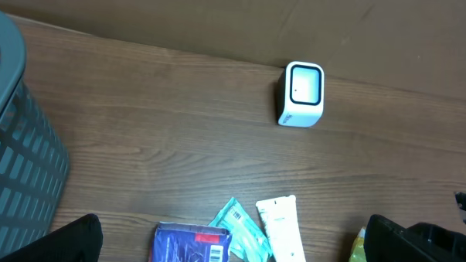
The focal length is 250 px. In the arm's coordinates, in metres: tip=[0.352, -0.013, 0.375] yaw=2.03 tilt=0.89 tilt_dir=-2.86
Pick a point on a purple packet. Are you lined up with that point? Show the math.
Purple packet: at (189, 254)
Going straight down, the gripper lands at: (181, 243)
Offset right in the picture ≈ 0.013 m
Offset up in the picture ≈ -0.016 m
Picture right, in the arm's axes = (cos(yaw), sin(yaw)) = (cos(2.03), sin(2.03)) = (-0.443, 0.896)
Picture up, in the arm's axes = (-sin(yaw), cos(yaw)) = (-0.896, -0.443)
Move = offset right * picture right + offset up * picture up = 0.013 * (-0.443, 0.896) + (-0.016) * (-0.896, -0.443) = (0.009, 0.019) m
Target = tip + move = (0.352, -0.013) + (0.009, 0.019) = (0.361, 0.006) m
Distance to move = sqrt(0.009^2 + 0.019^2) = 0.021 m
Lined up (within 0.02 m)? 0.021 >= 0.02, so no
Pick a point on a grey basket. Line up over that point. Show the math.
Grey basket: at (24, 154)
Going straight down, the gripper lands at: (181, 243)
Offset right in the picture ≈ -0.188 m
Offset up in the picture ≈ 0.086 m
Picture right, in the arm's axes = (cos(yaw), sin(yaw)) = (cos(2.03), sin(2.03)) = (-0.443, 0.896)
Picture up, in the arm's axes = (-sin(yaw), cos(yaw)) = (-0.896, -0.443)
Move = offset right * picture right + offset up * picture up = -0.188 * (-0.443, 0.896) + 0.086 * (-0.896, -0.443) = (0.006, -0.207) m
Target = tip + move = (0.352, -0.013) + (0.006, -0.207) = (0.358, -0.220) m
Distance to move = sqrt(0.006^2 + (-0.207)^2) = 0.207 m
Lined up before the move (within 0.02 m)? 0.207 >= 0.02, so no
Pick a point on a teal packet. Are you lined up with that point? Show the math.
Teal packet: at (251, 247)
Going straight down, the gripper lands at: (181, 243)
Offset right in the picture ≈ 0.122 m
Offset up in the picture ≈ -0.004 m
Picture right, in the arm's axes = (cos(yaw), sin(yaw)) = (cos(2.03), sin(2.03)) = (-0.443, 0.896)
Picture up, in the arm's axes = (-sin(yaw), cos(yaw)) = (-0.896, -0.443)
Move = offset right * picture right + offset up * picture up = 0.122 * (-0.443, 0.896) + (-0.004) * (-0.896, -0.443) = (-0.050, 0.111) m
Target = tip + move = (0.352, -0.013) + (-0.050, 0.111) = (0.302, 0.098) m
Distance to move = sqrt((-0.050)^2 + 0.111^2) = 0.122 m
Lined up (within 0.02 m)? 0.122 >= 0.02, so no
